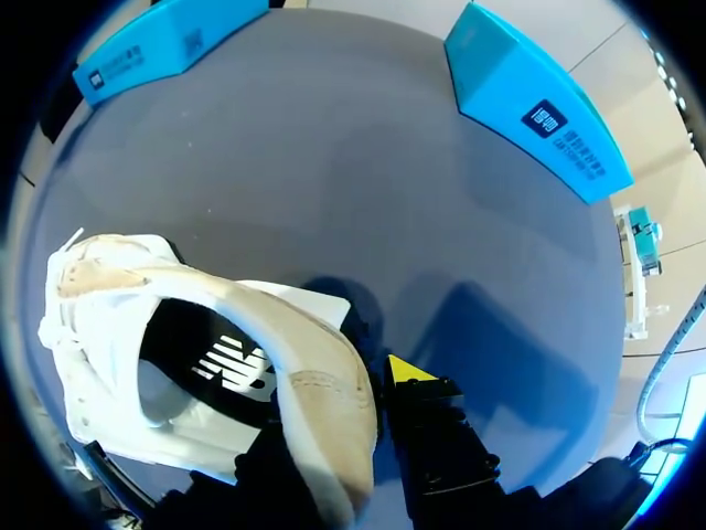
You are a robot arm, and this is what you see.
**Question:** Assess if the spot at pixel (x=211, y=172) is at a larger distance from the camera than the spot at pixel (x=452, y=199). Yes or no?
**Answer:** no

**Question:** For my depth test, please say which of the spot at pixel (x=507, y=424) and the spot at pixel (x=215, y=236) is the farther object.
**Answer:** the spot at pixel (x=507, y=424)

**Question:** Which lies at the greater depth: the spot at pixel (x=562, y=257) or the spot at pixel (x=384, y=212)?
**Answer:** the spot at pixel (x=562, y=257)

**Question:** Depth of the spot at pixel (x=402, y=257) from the viewer?
**Answer:** roughly 0.180 m

